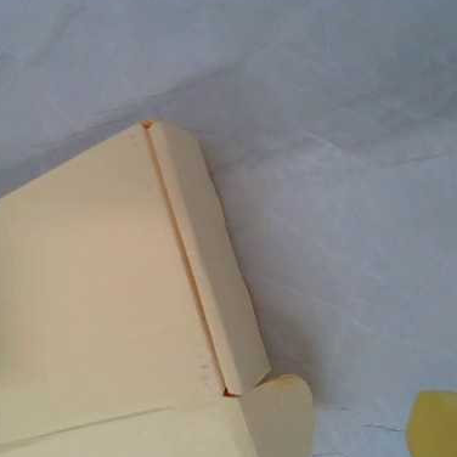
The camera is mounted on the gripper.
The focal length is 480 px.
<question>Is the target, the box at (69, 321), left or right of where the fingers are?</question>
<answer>left</answer>
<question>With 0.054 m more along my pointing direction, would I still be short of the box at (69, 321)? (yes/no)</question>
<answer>yes</answer>
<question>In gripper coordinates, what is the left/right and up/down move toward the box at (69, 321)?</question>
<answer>0.038 m left and 0.040 m down</answer>
